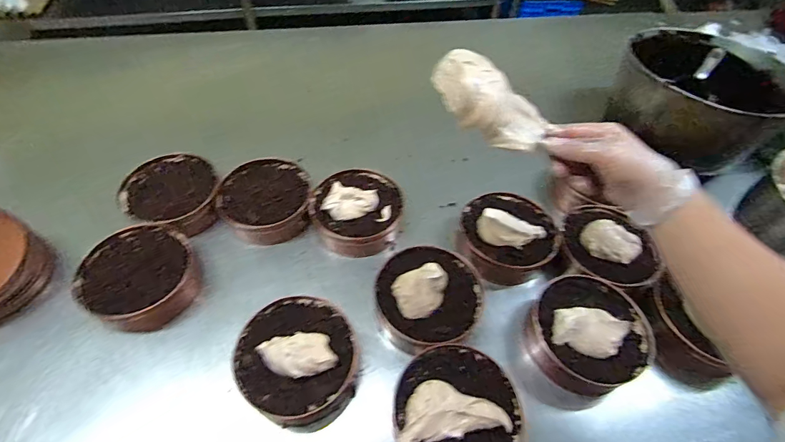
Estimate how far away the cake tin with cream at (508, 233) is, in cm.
63.7
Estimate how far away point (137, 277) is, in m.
0.56
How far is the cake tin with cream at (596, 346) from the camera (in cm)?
54.7
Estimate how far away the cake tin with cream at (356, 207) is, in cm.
66.8
